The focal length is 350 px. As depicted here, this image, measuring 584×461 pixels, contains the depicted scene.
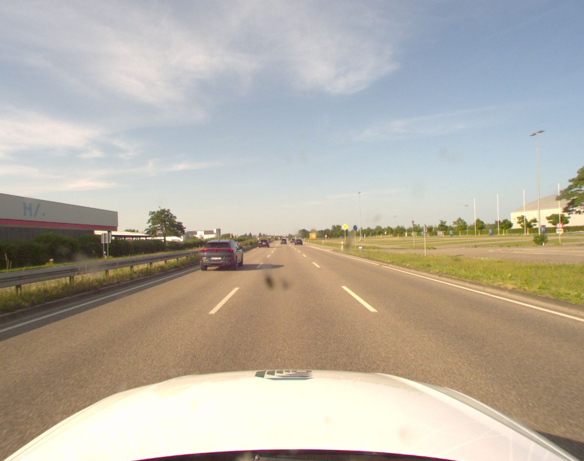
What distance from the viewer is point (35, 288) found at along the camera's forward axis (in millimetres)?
8206

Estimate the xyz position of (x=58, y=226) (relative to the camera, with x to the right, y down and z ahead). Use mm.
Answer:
(-39901, -686, 57448)

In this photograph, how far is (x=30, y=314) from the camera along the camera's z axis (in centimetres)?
714

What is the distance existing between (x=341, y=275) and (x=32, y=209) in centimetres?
5592

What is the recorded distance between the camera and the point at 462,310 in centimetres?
736

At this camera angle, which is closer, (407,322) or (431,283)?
(407,322)

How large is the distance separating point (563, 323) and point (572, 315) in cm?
99

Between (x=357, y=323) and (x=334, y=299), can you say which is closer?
(x=357, y=323)

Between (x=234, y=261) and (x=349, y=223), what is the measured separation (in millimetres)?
22865

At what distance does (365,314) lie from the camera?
22.4 feet

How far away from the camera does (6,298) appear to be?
7.23 m

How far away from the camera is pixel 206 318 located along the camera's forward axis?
21.9 feet

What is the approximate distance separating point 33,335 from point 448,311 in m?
7.68

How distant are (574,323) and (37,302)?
10677 millimetres

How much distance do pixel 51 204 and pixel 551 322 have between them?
6678 centimetres

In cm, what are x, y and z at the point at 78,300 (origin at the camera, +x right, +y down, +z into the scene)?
(-563, 181, 887)

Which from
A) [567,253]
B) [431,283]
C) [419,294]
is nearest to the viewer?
[419,294]

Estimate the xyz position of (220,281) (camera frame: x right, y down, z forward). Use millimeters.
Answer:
(-2733, 1895, 12958)

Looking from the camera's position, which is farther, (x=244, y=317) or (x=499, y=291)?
(x=499, y=291)

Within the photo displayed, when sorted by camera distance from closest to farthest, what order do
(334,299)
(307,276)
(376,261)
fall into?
(334,299), (307,276), (376,261)

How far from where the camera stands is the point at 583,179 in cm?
3579

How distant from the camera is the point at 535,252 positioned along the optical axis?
25.8 metres

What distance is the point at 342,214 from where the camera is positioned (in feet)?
124
